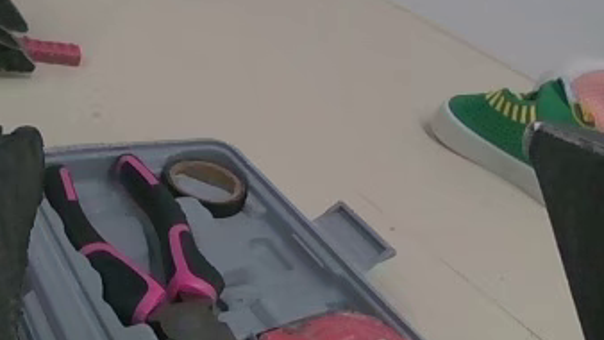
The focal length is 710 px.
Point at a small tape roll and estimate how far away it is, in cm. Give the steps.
Pixel: (201, 179)
Edge pixels: (168, 164), (243, 203)
Span in pixels = √((243 - 168)² + (203 - 164)²) = 85 px
True span ≈ 4.3 cm
Distance = focal length × true span / span in pixels = 710 × 4.3 / 85 = 35.9 cm
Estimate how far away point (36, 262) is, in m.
0.26
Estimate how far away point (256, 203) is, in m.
0.35
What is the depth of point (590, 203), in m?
0.08
